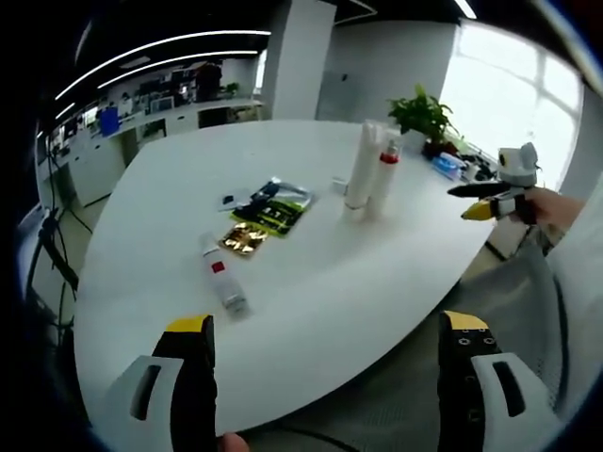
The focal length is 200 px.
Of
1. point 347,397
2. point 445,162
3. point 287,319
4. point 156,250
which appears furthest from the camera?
point 445,162

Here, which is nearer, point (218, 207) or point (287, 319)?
point (287, 319)

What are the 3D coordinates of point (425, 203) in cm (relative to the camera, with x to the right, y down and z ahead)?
(28.5, -7.7, 48.5)

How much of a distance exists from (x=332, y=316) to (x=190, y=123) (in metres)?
2.366

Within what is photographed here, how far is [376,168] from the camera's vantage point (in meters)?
0.312

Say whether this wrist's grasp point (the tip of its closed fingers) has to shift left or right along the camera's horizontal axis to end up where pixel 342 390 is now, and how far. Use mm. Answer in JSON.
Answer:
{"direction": "right", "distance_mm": 25}

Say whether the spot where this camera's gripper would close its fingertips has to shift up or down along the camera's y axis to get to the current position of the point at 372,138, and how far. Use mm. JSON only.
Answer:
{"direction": "up", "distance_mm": 189}

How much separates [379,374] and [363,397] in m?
0.034

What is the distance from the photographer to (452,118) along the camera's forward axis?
1.595m

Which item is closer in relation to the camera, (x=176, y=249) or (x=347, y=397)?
(x=347, y=397)

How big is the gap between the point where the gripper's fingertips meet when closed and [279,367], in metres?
0.104

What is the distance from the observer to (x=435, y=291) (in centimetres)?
26.7

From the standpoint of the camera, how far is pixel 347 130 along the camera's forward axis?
3.412 ft

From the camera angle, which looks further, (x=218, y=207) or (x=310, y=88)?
(x=310, y=88)

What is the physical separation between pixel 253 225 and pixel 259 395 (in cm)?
25.2

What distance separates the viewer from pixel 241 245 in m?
0.282

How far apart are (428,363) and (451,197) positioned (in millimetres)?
581

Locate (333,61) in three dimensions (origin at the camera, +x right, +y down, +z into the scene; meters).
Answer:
(0.216, -2.874, 2.444)

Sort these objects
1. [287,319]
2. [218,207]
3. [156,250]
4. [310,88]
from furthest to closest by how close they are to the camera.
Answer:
[310,88] → [218,207] → [156,250] → [287,319]

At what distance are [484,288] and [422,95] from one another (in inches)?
40.53

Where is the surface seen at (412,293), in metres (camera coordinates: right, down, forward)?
(0.134, 0.089, 0.260)

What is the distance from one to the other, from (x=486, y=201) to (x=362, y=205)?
0.217 m

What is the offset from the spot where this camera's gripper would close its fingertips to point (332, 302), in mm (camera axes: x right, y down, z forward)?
(17, 36, 112)

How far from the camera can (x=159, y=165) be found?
1.512 ft

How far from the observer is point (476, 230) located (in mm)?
439

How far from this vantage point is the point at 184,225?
0.956ft

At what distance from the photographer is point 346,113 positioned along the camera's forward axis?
2.767 metres
